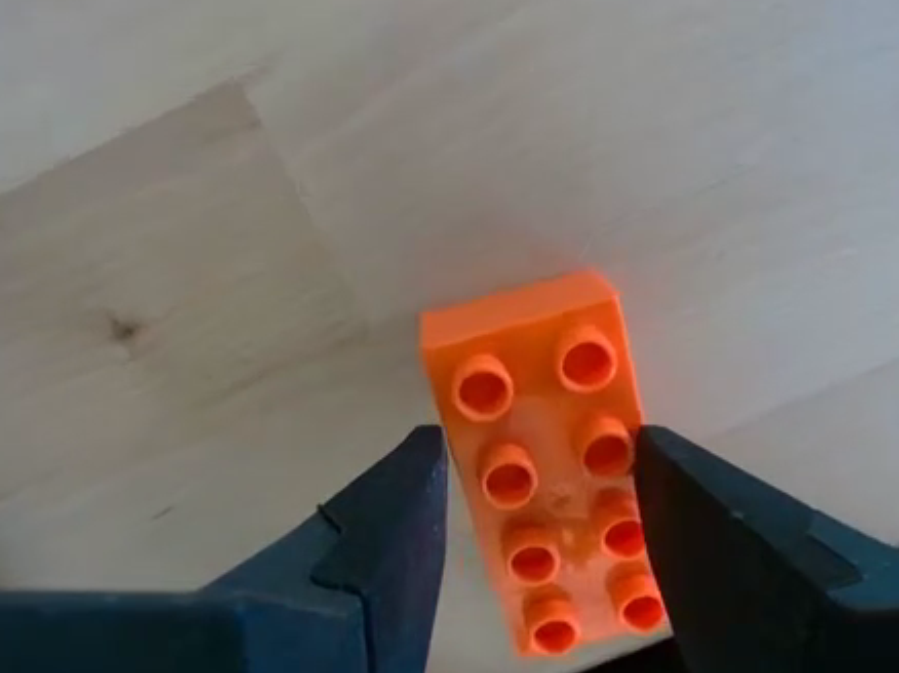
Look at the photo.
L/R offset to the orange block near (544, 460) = right 0.002 m
